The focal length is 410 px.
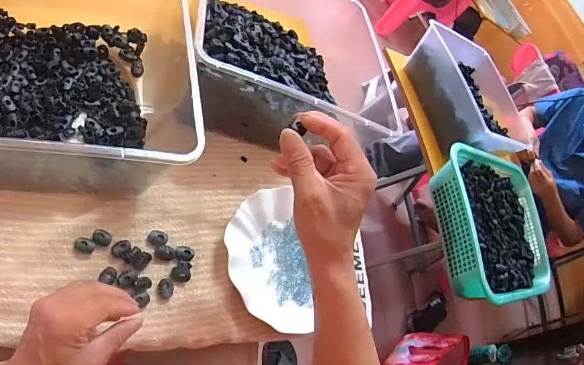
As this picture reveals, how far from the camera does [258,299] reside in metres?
0.471

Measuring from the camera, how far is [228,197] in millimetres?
521

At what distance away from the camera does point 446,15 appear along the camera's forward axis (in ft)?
6.212

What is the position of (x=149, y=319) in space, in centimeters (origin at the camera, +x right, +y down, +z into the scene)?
(-14.6, 14.6, 40.0)

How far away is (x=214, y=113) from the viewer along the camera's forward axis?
0.591 m

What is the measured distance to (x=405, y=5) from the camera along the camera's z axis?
1.961m

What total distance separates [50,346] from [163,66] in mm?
387

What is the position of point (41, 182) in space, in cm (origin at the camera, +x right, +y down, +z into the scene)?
(-25.3, -0.3, 36.5)

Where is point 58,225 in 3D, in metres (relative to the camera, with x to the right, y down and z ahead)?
(-0.242, 0.044, 0.380)

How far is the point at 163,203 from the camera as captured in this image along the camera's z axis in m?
0.463

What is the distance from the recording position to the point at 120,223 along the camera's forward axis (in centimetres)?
42.4

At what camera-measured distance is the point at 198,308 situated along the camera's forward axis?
0.434 meters

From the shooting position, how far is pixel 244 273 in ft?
1.564
